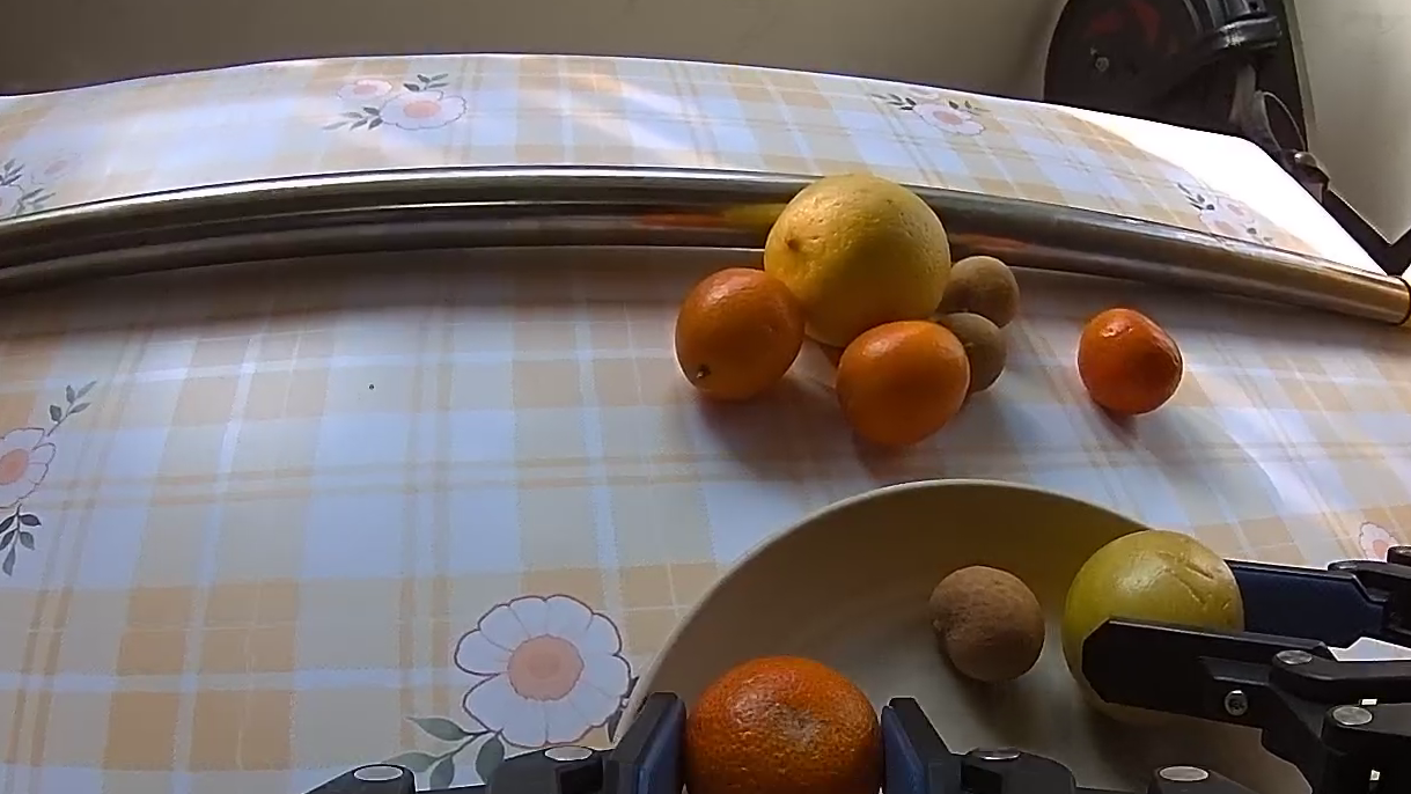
Prompt: Where should a robot be, left or right of the small brown fruit at <983, 614>, to push it away from the side edge of the picture it's nearest?
Response: right

Prompt: If you moved straight from the lens to each object at the same pace, which trip, to the tangerine at <784, 754> or the lemon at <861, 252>, would be quicker?
Response: the tangerine

